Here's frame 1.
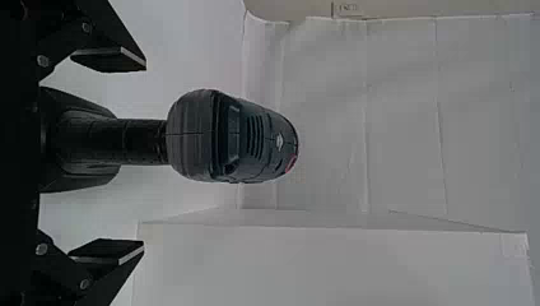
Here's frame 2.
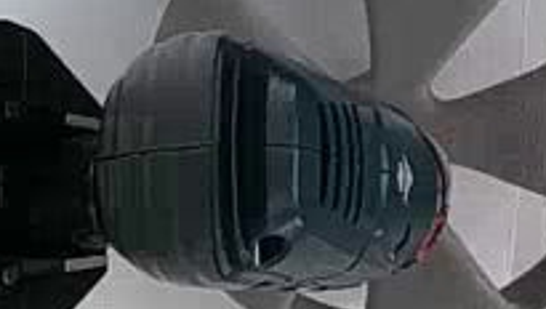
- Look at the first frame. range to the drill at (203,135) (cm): 11.7
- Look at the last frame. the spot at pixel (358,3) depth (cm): 39.3
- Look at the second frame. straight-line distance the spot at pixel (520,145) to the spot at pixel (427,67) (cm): 6.7
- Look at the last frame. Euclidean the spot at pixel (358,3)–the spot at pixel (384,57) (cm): 8.8
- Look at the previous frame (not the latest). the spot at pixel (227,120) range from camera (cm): 11.9
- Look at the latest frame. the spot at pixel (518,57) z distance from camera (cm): 38.2
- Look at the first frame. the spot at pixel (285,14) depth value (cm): 104.3
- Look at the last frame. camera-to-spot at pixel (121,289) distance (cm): 47.5
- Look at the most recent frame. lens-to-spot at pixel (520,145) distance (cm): 30.5
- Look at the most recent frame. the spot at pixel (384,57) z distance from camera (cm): 32.0
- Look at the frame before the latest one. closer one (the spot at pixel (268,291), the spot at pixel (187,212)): spot at pixel (268,291)
